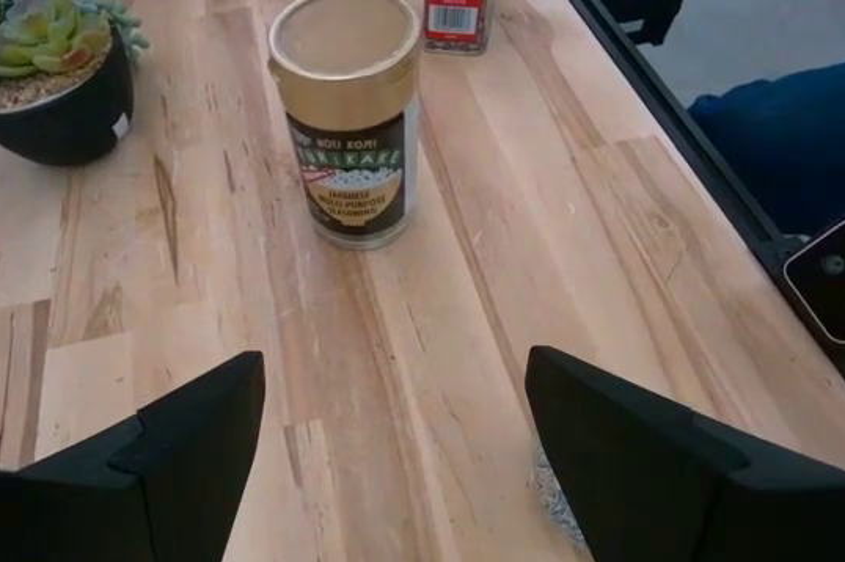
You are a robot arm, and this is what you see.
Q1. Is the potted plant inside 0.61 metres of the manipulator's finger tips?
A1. yes

